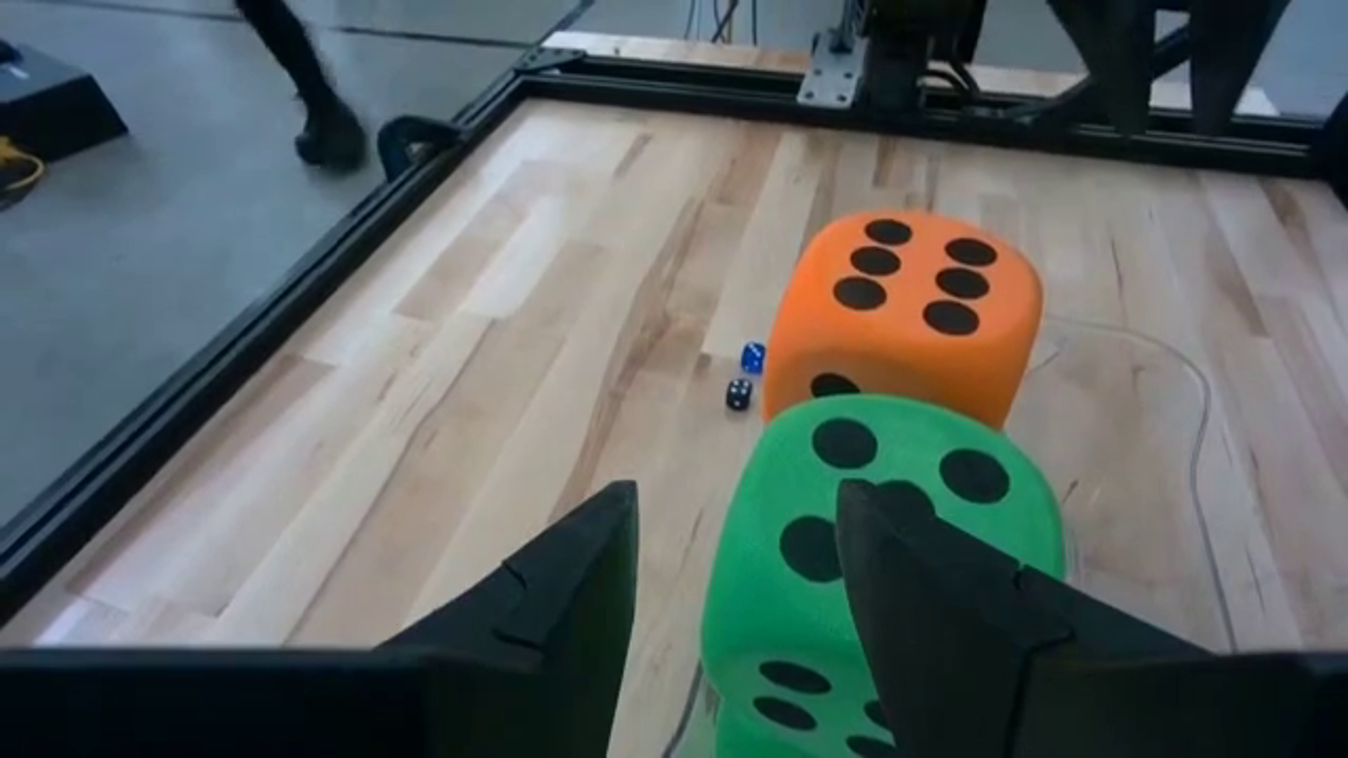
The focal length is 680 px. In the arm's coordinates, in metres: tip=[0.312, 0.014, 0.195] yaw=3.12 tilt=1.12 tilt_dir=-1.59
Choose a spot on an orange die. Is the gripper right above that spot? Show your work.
Orange die: at (910, 308)
Spot straight below the gripper: (732, 655)
Gap right in the image ~ 0.062 m
Gap up in the image ~ 0.104 m
Image right, in the arm's axes = (cos(yaw), sin(yaw)) = (cos(3.12), sin(3.12)) = (-1.000, 0.022)
Image up, in the arm's axes = (-sin(yaw), cos(yaw)) = (-0.022, -1.000)
Move = gap right * image right + gap up * image up = 0.062 * (-1.000, 0.022) + 0.104 * (-0.022, -1.000) = (-0.064, -0.103) m
New position = tip + move = (0.312, 0.014) + (-0.064, -0.103) = (0.248, -0.089) m
Length of the move = sqrt((-0.064)**2 + (-0.103)**2) = 0.121 m
Lined up (within 0.02 m)? 0.121 >= 0.02, so no
